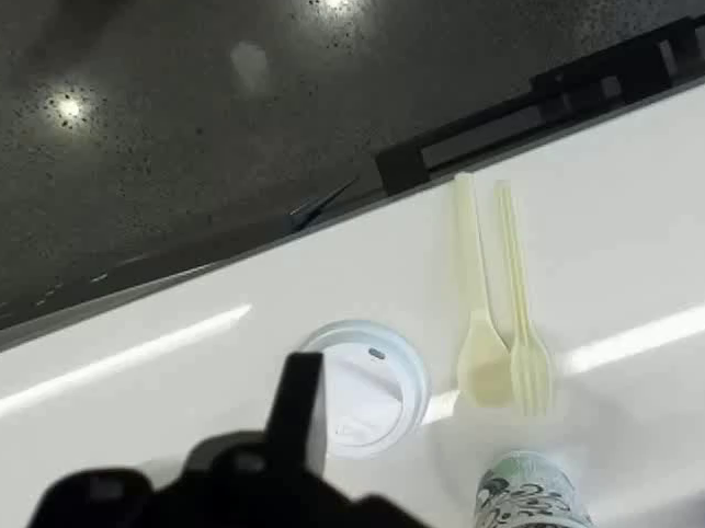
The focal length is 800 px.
- please estimate depth for the pale spoon near (481, 347)
- About 50cm
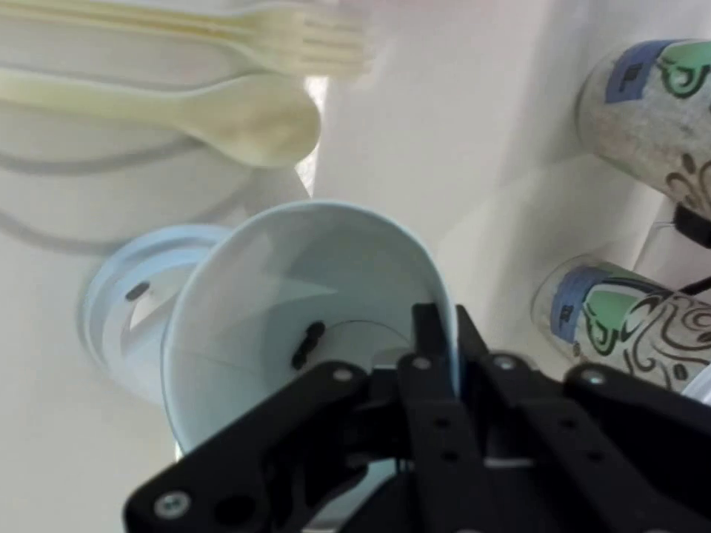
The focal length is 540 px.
- please estimate depth for the point at (419, 471)
- About 8cm
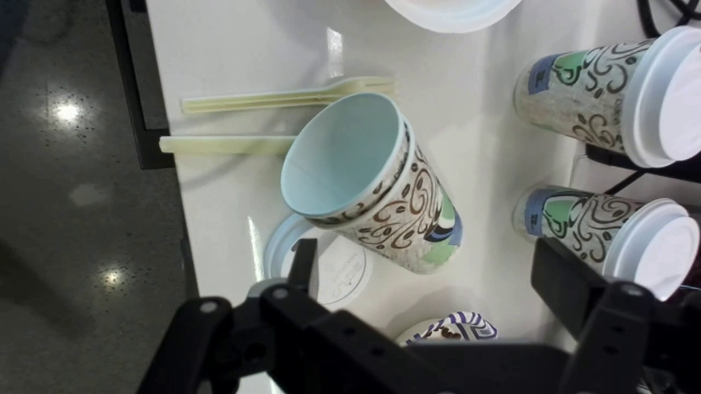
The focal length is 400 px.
- please estimate depth for the lid near (339, 268)
- About 31cm
